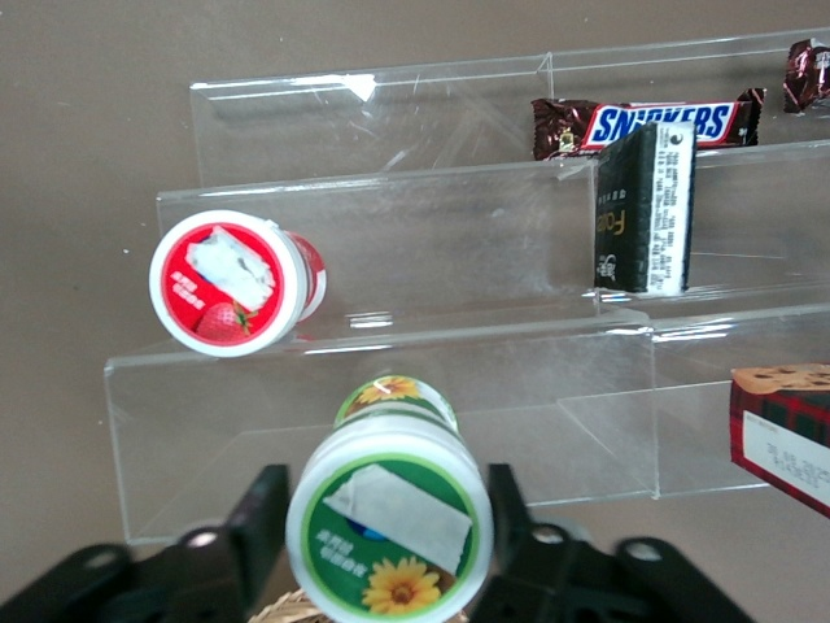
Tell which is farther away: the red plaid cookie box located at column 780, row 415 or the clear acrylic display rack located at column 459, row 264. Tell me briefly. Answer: The clear acrylic display rack sits farther back.
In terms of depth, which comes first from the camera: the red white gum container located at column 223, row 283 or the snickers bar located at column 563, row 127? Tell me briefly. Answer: The red white gum container.
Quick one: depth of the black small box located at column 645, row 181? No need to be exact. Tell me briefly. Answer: I'd estimate 212 millimeters.
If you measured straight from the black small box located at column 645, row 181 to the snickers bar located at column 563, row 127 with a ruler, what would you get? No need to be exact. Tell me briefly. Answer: 111 millimeters
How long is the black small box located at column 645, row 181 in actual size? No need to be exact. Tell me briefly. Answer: around 72 millimeters
